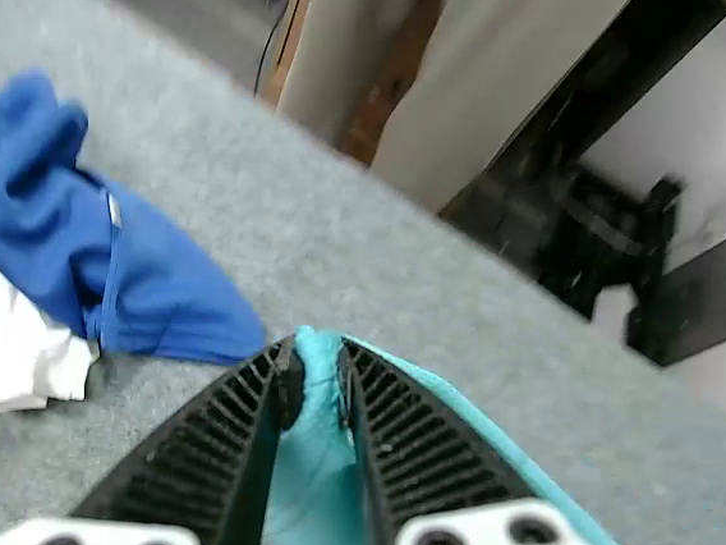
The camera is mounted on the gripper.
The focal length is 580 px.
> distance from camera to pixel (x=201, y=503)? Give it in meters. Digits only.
0.084
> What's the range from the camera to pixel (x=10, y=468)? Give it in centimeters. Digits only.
31.8
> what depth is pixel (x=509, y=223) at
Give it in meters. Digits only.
1.475
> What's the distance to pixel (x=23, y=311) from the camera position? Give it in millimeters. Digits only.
330
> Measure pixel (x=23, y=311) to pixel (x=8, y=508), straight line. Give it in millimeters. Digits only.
106
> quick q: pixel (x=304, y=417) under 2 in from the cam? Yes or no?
no
